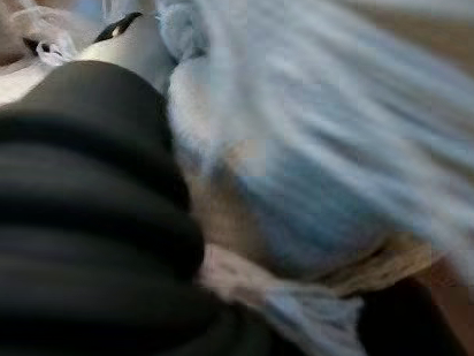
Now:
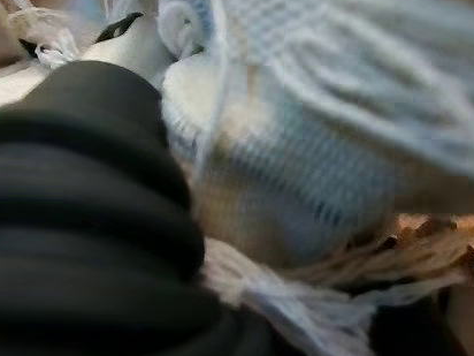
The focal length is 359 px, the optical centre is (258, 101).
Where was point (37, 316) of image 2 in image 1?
on the gripper
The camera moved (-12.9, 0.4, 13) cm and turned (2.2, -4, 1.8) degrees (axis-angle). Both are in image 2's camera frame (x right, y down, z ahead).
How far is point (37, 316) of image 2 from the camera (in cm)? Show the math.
Same point in image 1: it moves with the camera, so can't triangulate
Estimated depth ≈ 3.9 cm
